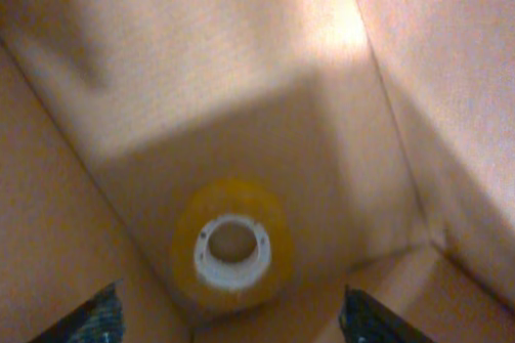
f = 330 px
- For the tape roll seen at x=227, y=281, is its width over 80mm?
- No.
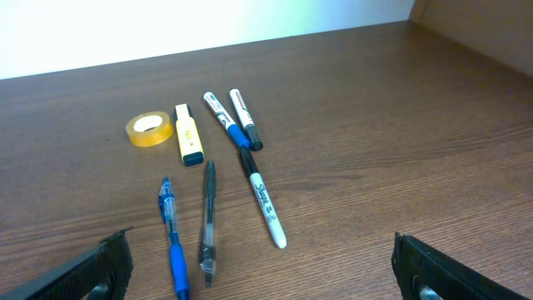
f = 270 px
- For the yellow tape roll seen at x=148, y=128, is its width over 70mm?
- No.
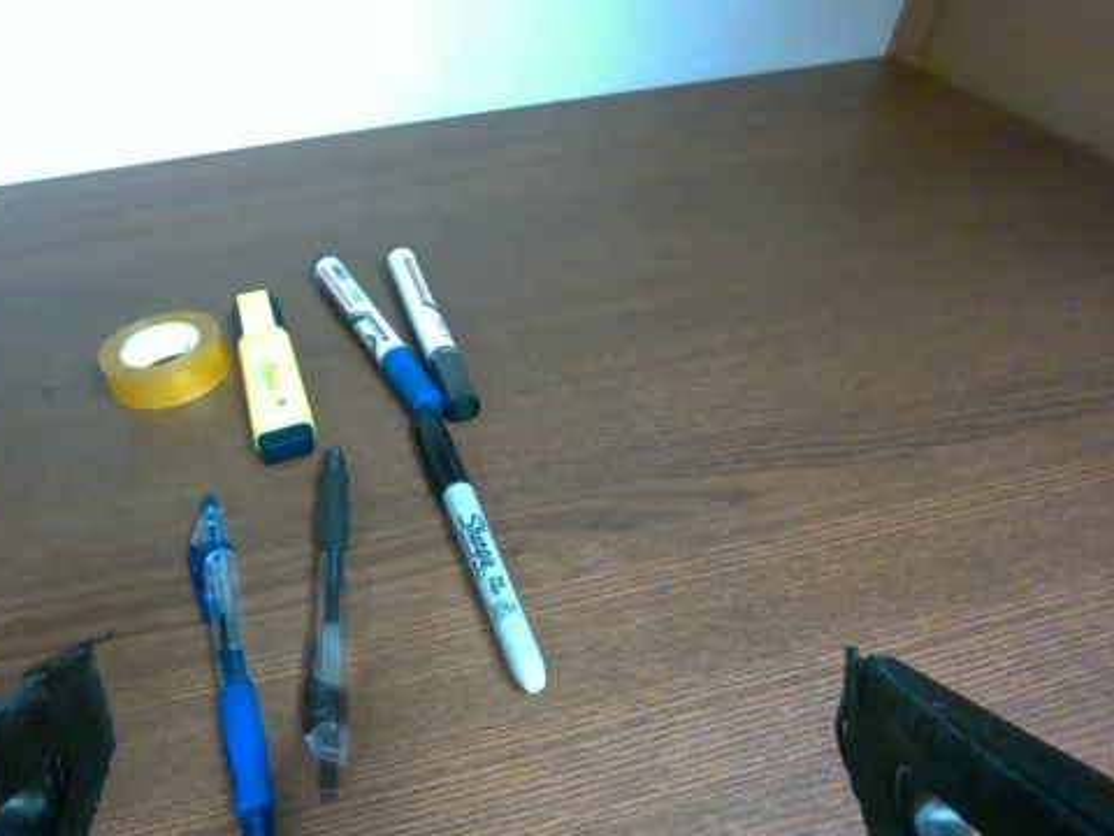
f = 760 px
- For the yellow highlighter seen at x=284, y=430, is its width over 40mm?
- No.
